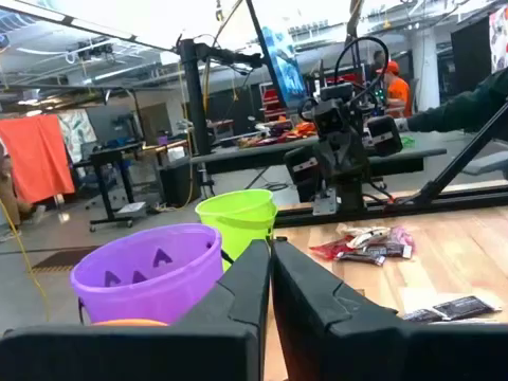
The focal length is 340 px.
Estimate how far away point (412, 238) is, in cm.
59.8
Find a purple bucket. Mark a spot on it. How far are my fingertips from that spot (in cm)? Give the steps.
Where the fingertips would meet: pixel (269, 254), depth: about 11.0 cm
Purple bucket: pixel (142, 287), depth: about 30.7 cm
Ahead = object depth - fingertip depth = 30.7 - 11.0 = 19.7 cm
Right of the fingertips: about -9.6 cm
Down from the fingertips: about 6.5 cm
Straight-line distance = sqrt(ahead^2 + right^2 + down^2) = sqrt(19.7^2 + (-9.6)^2 + 6.5^2) = 22.9 cm
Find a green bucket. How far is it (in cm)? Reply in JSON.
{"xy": [238, 212], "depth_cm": 56.4}
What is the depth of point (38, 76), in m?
5.443
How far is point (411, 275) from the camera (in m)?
0.487
